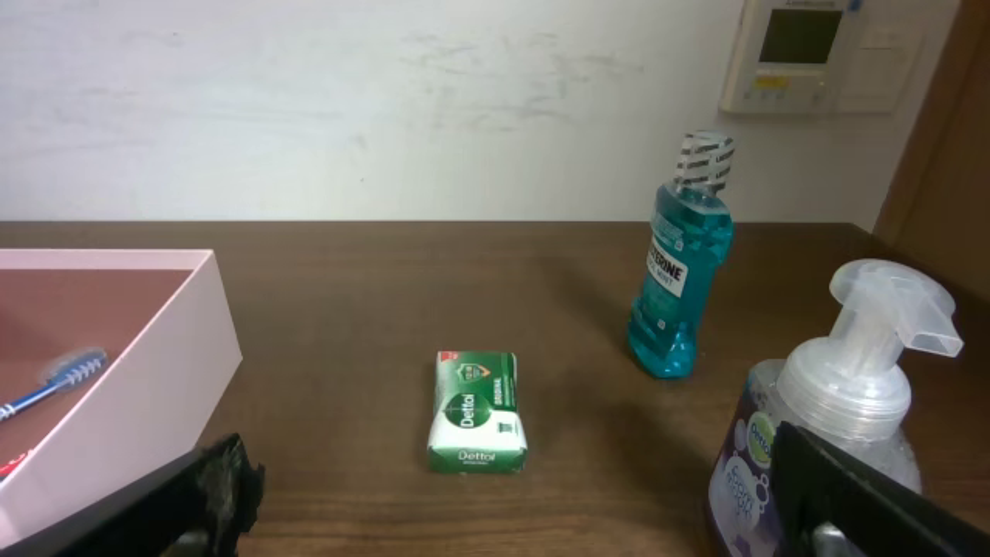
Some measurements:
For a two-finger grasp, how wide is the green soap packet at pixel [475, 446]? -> In reality, the green soap packet at pixel [475, 446] is 5.0 centimeters wide.
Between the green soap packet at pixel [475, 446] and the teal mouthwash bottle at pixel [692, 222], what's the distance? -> The Euclidean distance from the green soap packet at pixel [475, 446] to the teal mouthwash bottle at pixel [692, 222] measures 19.8 centimeters.
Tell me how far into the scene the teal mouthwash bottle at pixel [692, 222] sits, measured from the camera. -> Looking through the camera, the teal mouthwash bottle at pixel [692, 222] is about 32.8 centimeters away.
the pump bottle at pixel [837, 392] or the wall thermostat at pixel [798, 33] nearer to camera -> When the pump bottle at pixel [837, 392] and the wall thermostat at pixel [798, 33] are compared by distance to the camera, the closer is the pump bottle.
